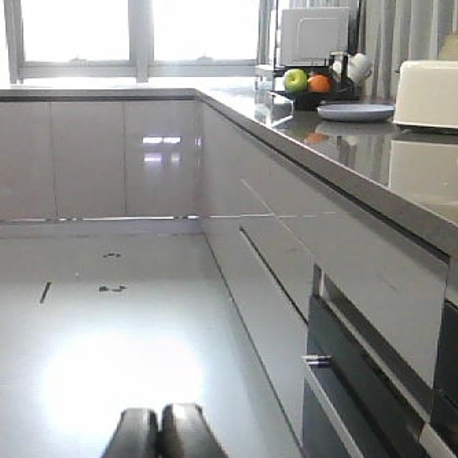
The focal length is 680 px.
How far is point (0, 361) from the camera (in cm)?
225.0
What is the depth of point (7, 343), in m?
2.388
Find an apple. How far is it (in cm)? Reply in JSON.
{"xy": [293, 77], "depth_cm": 208.7}
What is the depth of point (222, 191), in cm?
275.0
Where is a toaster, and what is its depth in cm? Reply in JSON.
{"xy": [443, 96], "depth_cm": 147.6}
